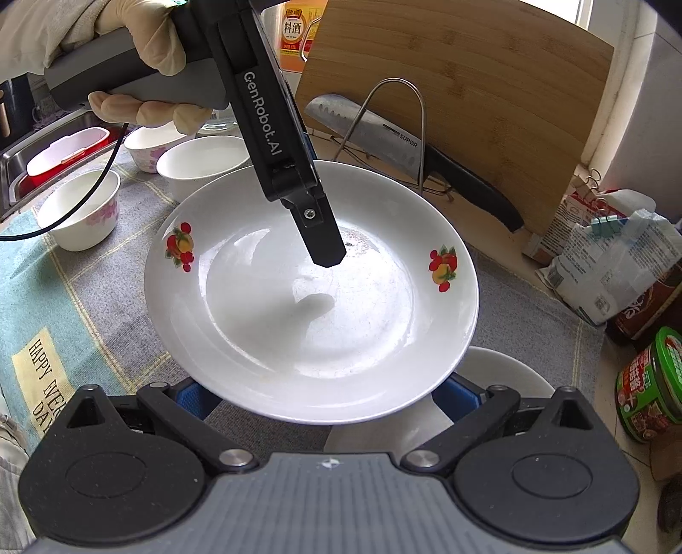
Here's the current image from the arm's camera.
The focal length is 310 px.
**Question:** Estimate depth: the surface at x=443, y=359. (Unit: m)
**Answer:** 0.121 m

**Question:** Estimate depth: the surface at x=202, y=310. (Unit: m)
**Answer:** 0.142 m

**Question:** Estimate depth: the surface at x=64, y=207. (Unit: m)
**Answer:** 0.264 m

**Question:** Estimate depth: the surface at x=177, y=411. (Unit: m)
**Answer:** 0.073 m

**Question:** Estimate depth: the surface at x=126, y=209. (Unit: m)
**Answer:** 0.309 m

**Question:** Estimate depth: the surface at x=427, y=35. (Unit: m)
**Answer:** 0.248 m

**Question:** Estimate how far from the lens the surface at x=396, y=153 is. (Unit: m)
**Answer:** 0.316 m

